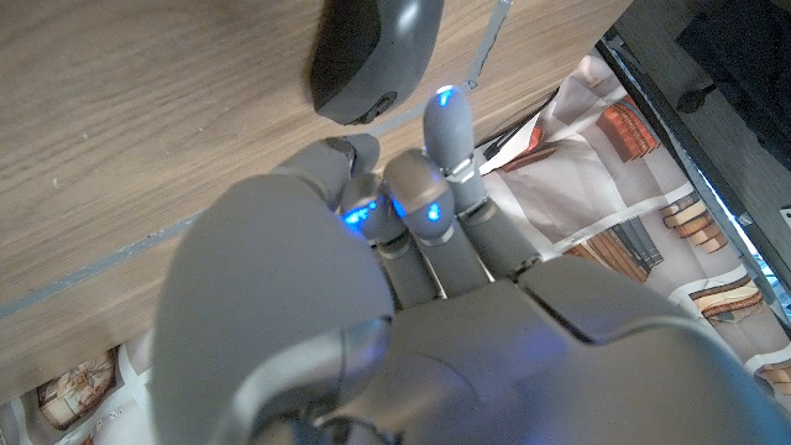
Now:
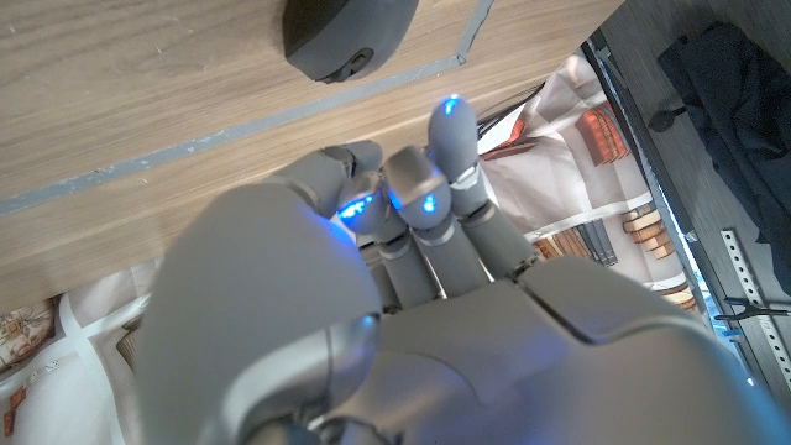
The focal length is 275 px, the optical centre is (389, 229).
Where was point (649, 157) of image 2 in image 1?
[682, 141]
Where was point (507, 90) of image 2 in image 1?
[521, 102]
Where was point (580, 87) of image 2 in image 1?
[596, 85]
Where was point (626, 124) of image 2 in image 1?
[651, 111]
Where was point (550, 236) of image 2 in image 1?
[584, 241]
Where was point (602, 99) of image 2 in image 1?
[622, 94]
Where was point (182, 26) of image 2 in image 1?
[220, 106]
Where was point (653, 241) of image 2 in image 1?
[701, 234]
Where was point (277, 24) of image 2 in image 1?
[301, 88]
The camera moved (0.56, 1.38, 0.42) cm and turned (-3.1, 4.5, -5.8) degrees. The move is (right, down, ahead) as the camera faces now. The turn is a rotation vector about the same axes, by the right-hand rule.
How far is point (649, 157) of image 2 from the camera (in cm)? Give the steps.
In image 1: (682, 141)
Lens distortion: small
Corrected for the turn = (682, 141) rotated by (3.1, -4.5, 5.8) degrees = (651, 159)
Shift in x = 651 - 649 = 2 px, too small to triangulate
Depth by eye ≈ 132.8 cm
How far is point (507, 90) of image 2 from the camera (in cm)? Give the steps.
In image 1: (521, 102)
Lens distortion: small, but non-square pixels can throw off triangulation
Depth by eye ≈ 41.4 cm
